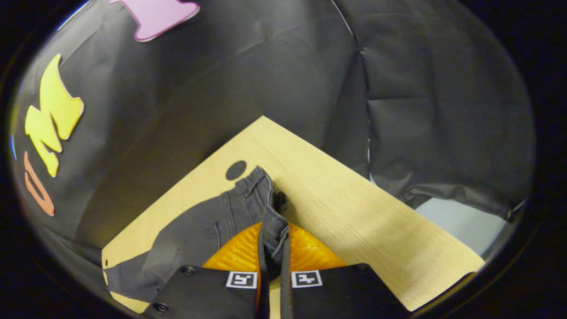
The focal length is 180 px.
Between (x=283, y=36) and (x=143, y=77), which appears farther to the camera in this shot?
(x=283, y=36)

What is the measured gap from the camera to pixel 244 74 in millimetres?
335

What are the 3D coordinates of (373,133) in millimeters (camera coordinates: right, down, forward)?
(439, -137, 766)

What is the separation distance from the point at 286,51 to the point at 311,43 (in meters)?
0.092

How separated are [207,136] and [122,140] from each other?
215 millimetres

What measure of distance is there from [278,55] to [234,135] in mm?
245

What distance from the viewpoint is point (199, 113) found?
33.7 centimetres

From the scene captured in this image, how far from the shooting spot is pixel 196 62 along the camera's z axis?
10.72 inches

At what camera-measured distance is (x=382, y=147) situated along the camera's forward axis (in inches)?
31.10

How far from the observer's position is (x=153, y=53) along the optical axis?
0.704 feet

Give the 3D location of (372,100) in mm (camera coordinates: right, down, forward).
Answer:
(380, -276, 634)

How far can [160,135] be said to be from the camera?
318 mm

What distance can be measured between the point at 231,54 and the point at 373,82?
0.546m

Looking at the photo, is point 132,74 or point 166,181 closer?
point 132,74

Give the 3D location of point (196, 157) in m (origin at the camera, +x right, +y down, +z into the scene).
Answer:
(-0.213, -0.005, 0.392)

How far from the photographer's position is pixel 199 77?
11.57 inches

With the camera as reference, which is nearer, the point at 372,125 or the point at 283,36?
the point at 283,36

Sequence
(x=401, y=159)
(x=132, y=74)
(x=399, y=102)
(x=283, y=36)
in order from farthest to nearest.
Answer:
(x=401, y=159)
(x=399, y=102)
(x=283, y=36)
(x=132, y=74)

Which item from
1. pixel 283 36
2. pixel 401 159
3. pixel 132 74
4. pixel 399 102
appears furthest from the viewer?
pixel 401 159

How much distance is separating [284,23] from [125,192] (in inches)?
25.59

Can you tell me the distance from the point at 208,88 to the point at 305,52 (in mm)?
263

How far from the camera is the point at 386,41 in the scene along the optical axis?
38.4 centimetres

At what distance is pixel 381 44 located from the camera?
40.8 centimetres
